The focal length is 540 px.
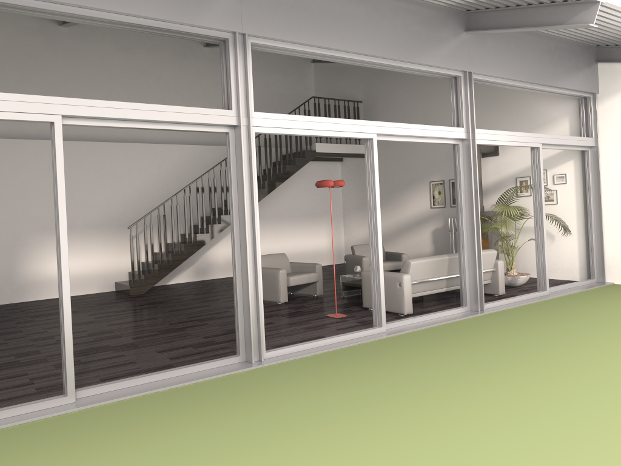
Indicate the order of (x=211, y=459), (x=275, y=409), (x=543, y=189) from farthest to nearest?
1. (x=543, y=189)
2. (x=275, y=409)
3. (x=211, y=459)

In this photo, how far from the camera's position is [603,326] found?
5806mm

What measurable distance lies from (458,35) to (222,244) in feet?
24.1

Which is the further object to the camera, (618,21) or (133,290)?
(133,290)

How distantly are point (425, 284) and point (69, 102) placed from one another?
489 cm

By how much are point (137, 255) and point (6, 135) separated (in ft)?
12.1

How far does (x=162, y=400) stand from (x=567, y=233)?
24.3 feet

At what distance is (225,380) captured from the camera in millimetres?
4533

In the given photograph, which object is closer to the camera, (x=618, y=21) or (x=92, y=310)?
(x=618, y=21)

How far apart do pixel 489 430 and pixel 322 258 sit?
34.7 feet

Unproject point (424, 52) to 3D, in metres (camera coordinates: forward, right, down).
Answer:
(6.37, 1.35, -1.89)

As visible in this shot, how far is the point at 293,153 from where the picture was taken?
12800 mm

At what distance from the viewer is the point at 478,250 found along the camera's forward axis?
690cm

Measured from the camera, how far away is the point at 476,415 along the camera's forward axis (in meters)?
3.51

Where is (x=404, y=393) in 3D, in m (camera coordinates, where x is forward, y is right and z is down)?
(4.01, 0.70, 1.35)

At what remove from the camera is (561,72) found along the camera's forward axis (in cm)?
806

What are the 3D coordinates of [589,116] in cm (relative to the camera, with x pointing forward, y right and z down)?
(868, 451, -154)

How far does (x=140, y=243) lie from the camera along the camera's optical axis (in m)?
11.2

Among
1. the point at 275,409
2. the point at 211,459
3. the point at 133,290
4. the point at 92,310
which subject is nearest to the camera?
the point at 211,459

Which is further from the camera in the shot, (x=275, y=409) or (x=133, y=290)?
(x=133, y=290)

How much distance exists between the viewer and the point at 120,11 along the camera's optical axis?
434 cm

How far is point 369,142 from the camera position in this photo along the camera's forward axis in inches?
236

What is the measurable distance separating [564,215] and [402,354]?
5599mm
